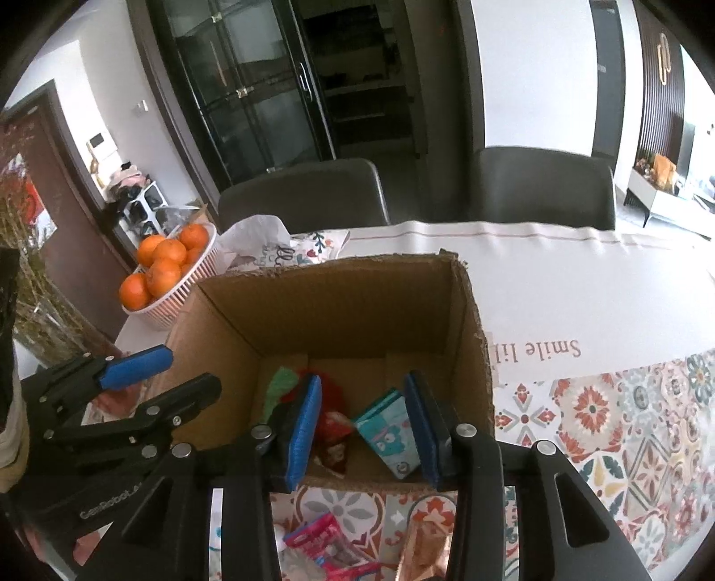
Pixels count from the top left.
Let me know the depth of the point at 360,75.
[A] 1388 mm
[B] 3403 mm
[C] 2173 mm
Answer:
C
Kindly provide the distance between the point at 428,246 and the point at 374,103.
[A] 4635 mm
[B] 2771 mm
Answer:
B
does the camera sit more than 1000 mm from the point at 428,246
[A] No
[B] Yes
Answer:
A
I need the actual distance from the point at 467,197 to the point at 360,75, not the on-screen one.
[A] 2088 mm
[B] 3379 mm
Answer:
A
